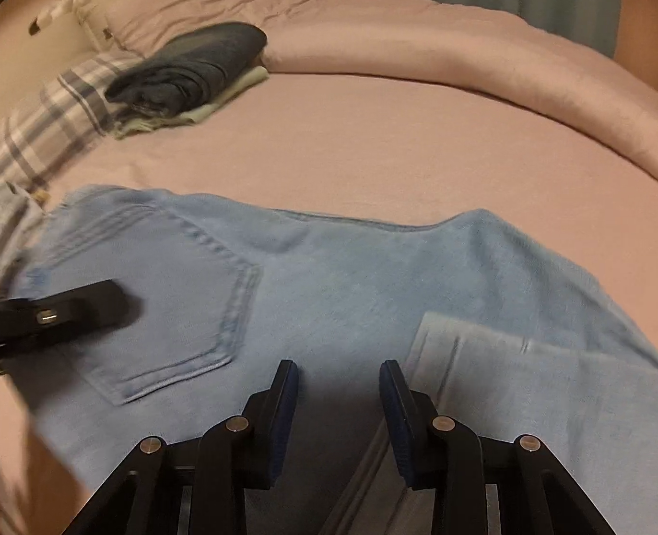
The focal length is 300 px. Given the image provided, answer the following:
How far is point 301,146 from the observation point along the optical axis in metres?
0.25

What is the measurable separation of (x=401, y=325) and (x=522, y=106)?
35.9 centimetres

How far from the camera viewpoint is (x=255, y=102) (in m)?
0.34

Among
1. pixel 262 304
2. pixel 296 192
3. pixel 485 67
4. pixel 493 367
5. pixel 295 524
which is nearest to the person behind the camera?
pixel 295 524

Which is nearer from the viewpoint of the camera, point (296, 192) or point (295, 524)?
point (295, 524)

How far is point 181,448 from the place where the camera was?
6.7 cm

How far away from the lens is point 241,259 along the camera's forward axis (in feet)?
0.54

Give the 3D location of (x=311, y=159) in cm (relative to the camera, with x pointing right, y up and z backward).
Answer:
(-1.4, 8.9, -23.5)

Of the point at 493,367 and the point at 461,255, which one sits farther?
the point at 461,255

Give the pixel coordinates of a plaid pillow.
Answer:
[41, 127]

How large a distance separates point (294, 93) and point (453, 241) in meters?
0.30

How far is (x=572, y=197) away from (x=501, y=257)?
0.14m

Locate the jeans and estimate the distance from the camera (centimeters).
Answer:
(339, 276), 15.3 centimeters

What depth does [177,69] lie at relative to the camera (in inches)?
10.71

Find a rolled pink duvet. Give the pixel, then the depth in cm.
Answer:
[483,60], 27.0 cm

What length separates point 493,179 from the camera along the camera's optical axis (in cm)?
20.4

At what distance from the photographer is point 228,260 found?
16.6 cm

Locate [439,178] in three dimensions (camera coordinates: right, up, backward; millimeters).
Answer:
(83, 69, -209)

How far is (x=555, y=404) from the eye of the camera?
97 millimetres

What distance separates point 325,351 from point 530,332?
0.335 feet
